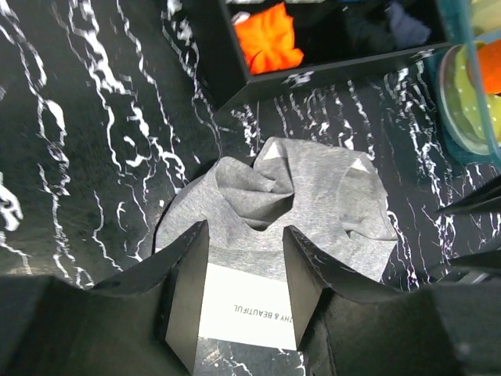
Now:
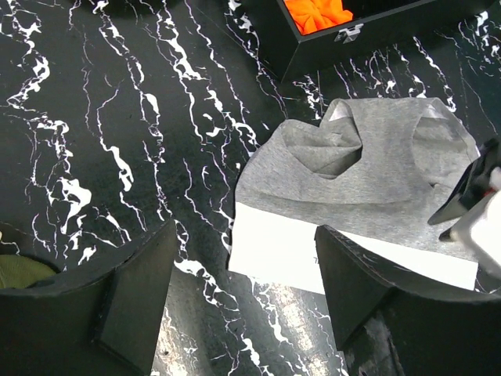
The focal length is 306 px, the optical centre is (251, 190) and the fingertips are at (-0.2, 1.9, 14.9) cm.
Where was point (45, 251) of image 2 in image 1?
out of view
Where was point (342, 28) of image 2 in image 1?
[292, 73]
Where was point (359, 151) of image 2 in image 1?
[291, 199]
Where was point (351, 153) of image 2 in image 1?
[282, 199]
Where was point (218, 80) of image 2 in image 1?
[146, 97]
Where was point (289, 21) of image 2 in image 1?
[238, 54]
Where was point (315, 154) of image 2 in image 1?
[248, 199]
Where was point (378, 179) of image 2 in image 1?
[304, 227]
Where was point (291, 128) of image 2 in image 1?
[225, 165]
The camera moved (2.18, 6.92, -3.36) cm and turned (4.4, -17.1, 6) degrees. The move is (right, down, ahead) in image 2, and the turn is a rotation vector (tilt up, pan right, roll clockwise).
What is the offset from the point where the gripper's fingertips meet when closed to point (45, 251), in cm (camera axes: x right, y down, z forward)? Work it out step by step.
In image 1: out of view, so can't triangulate
Depth ≈ 29.9 cm
Right of the camera ≈ -20.4 cm
Down from the camera ≈ 6.0 cm
Offset = (right, down, depth) - fingertips = (-20.4, 6.0, 29.9) - (-0.2, 1.9, 14.9) = (-20.2, 4.1, 15.0) cm
Would closing now pinch that exact spot? no
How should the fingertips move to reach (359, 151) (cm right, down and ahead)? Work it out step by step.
In image 1: (291, 199)
Lens distortion: small
With the camera's turn undone = (291, 199) rotated by (-4.4, 17.1, -6) degrees = (393, 215)
Disparity in y = 215 - 151 = 64 px
Pixels from centre = 215 - 190 = 25 px
Depth = (focal length * move down - pixels from centre * move ahead) / disparity = (306 * 6.92 - 25 * (-3.36)) / 64 = (2117.52 - (-84)) / 64 = 2201.52 / 64 = 34.4 cm
Right of the camera = (x - centre x) * depth / focal length = (359 - 251) * 34.4 / 306 = 12.1 cm
Down from the camera = (y - centre y) * depth / focal length = (151 - 190) * 34.4 / 306 = -4.4 cm
Offset = (right, down, depth) - fingertips = (12.1, -4.4, 34.4) - (-0.2, 1.9, 14.9) = (12.3, -6.3, 19.5) cm
Would closing now pinch that exact spot? no
